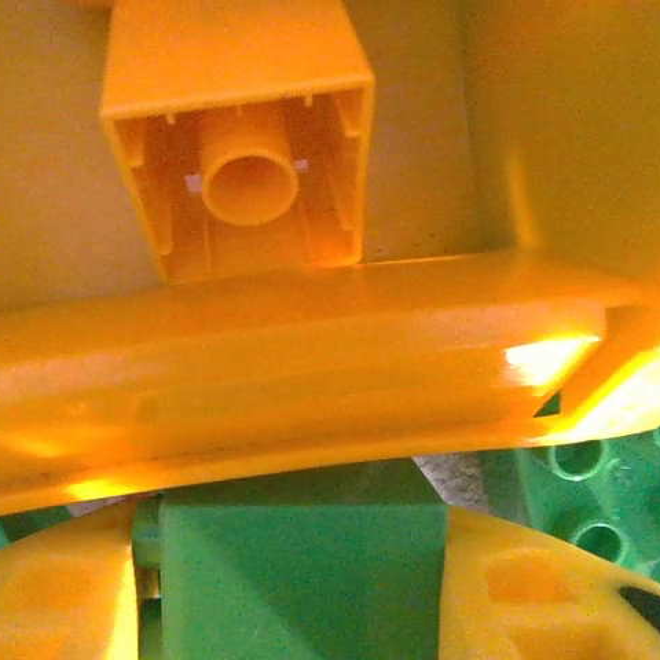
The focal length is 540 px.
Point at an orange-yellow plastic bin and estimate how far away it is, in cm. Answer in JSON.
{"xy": [241, 371], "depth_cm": 5.4}
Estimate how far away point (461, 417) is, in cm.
6.5
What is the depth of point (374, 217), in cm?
9.2
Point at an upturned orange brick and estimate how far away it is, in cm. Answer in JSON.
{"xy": [241, 151], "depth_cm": 6.8}
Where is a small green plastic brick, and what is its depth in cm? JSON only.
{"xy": [303, 536], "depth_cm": 7.3}
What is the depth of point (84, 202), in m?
0.090
